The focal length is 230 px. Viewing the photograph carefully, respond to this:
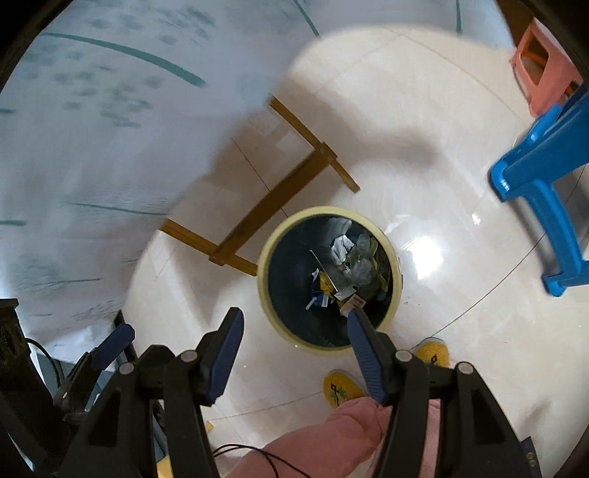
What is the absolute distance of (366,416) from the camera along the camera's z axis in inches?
14.72

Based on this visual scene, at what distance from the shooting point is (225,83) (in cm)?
10.4

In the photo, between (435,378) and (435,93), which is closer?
(435,378)

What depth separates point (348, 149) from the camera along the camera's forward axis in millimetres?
570

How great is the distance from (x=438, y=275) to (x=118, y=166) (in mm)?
594

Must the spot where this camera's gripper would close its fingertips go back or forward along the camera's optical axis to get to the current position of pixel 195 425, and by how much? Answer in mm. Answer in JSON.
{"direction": "back", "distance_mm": 84}

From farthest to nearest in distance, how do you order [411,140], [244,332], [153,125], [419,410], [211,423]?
[211,423] → [244,332] → [411,140] → [153,125] → [419,410]

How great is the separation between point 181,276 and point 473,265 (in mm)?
1055

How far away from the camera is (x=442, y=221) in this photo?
1.506 feet

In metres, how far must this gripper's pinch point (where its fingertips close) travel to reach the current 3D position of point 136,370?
0.09

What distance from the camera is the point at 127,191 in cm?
12.5

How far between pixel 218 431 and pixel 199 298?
72.0 centimetres

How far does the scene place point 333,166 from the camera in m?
0.47

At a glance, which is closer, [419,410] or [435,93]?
[419,410]

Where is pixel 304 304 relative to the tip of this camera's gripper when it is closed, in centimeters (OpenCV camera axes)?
(1.9, 7.3, 34.0)

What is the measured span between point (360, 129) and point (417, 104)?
19.8 cm

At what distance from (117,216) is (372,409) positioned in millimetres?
554

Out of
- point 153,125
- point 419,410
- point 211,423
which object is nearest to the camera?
point 419,410

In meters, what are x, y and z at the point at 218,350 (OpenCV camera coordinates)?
(-0.032, 0.040, 0.083)

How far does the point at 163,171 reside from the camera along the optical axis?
0.436ft

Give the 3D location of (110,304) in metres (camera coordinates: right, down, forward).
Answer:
(-0.247, 0.069, 0.220)

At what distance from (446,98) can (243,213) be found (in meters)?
0.75

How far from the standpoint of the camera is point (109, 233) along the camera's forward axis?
14.3cm

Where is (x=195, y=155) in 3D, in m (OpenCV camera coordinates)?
(-0.071, -0.070, 0.139)

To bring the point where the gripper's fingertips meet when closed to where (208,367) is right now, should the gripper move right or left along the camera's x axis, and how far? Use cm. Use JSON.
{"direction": "left", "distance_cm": 3.3}

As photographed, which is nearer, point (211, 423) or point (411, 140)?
point (411, 140)

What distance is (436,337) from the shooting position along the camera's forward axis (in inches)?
17.90
